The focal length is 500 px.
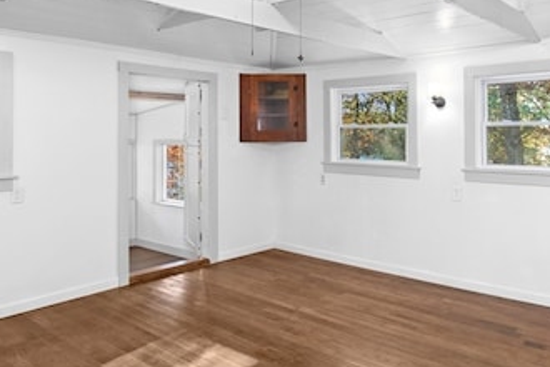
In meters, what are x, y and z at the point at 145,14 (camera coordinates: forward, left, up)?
(4.19, 1.09, 1.45)

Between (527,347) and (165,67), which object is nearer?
(527,347)

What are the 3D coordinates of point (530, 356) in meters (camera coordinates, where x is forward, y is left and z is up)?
(3.34, -1.71, -1.13)

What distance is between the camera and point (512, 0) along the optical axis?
3.41m

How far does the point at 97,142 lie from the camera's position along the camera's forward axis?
187 inches

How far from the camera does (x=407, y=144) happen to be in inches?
199

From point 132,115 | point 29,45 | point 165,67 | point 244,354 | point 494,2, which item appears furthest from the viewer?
point 132,115

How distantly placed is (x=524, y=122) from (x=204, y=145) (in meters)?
3.40

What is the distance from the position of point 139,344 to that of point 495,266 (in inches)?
121

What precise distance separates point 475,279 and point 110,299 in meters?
3.34

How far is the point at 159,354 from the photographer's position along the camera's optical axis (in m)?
3.59

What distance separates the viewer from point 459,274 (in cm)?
478

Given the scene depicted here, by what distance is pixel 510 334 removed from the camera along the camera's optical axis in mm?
3692

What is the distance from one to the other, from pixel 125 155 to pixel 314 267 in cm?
231

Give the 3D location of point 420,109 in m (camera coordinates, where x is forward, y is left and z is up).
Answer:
(4.90, -1.50, 0.76)

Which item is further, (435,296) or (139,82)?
(139,82)

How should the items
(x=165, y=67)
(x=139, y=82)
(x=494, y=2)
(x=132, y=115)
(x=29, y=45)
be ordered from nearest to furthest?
(x=494, y=2) → (x=29, y=45) → (x=165, y=67) → (x=139, y=82) → (x=132, y=115)

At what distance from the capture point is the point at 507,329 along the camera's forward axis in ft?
12.4

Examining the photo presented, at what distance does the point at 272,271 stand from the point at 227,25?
261 centimetres

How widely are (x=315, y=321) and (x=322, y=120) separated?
2520 millimetres

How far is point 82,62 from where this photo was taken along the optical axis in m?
4.58

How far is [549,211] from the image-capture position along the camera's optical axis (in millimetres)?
4137

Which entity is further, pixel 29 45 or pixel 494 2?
pixel 29 45
